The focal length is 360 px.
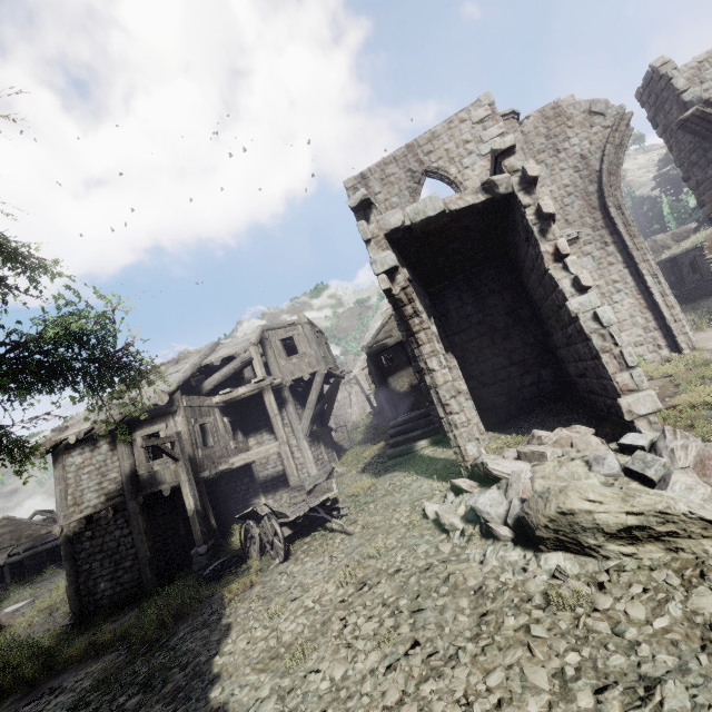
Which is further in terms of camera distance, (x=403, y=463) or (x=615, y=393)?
(x=403, y=463)

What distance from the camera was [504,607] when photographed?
401 centimetres

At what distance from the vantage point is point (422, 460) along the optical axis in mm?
12070

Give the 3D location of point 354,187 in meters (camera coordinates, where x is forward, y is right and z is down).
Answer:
(14.29, -0.07, -6.76)

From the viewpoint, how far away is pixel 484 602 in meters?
4.26

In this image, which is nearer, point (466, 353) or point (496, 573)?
point (496, 573)

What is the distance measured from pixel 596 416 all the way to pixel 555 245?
4.02 meters

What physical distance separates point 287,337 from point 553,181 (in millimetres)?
12672

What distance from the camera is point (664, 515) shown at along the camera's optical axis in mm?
3588

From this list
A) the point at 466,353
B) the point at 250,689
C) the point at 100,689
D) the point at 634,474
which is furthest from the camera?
the point at 466,353

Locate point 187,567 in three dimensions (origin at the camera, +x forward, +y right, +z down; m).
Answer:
(12.54, -5.94, 7.46)

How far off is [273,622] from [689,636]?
18.3ft

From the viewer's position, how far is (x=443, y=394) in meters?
7.88

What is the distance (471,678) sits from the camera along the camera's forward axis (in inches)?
132

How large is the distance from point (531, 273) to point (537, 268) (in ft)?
3.22

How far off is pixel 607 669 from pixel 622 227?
12305 millimetres

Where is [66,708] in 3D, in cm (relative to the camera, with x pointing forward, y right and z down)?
(626, -509, 619)

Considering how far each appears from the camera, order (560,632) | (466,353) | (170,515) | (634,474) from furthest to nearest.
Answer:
(170,515), (466,353), (634,474), (560,632)

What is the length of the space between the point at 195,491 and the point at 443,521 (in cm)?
842

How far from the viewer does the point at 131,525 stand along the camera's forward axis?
12164mm

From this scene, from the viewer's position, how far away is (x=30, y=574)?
33750 mm

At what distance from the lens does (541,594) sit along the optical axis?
13.1 feet

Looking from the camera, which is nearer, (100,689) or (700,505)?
(700,505)
